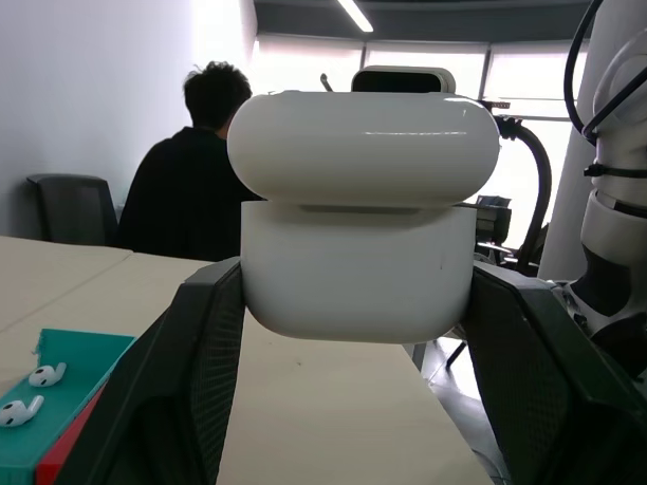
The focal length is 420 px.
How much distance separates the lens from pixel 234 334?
86 mm

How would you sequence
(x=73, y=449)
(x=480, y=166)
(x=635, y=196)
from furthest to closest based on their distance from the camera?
(x=635, y=196) → (x=480, y=166) → (x=73, y=449)

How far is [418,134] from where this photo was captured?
7.2 cm

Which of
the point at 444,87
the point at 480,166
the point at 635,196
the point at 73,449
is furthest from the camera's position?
the point at 635,196

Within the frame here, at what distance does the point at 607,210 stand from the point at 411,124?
30.2cm

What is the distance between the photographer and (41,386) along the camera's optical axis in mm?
322

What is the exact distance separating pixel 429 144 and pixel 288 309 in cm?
4.4

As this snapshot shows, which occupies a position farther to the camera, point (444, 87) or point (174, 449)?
point (444, 87)

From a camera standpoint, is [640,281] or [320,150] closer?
[320,150]

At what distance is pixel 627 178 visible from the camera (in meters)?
0.288

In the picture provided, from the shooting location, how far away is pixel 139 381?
0.060 metres

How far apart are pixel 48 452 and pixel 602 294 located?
38.2 cm

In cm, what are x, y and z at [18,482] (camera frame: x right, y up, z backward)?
(-15.2, -12.0, -20.6)

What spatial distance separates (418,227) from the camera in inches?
3.30

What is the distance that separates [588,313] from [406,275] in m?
0.311

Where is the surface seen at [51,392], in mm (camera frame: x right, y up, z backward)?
(-211, -117, -321)

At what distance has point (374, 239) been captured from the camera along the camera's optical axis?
0.085 m

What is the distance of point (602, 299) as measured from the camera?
31.6cm

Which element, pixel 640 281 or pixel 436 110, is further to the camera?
pixel 640 281

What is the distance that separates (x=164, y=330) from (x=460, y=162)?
5.7 centimetres

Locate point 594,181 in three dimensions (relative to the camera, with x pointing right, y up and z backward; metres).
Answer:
(0.210, 0.048, -0.321)

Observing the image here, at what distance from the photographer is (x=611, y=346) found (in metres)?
0.299
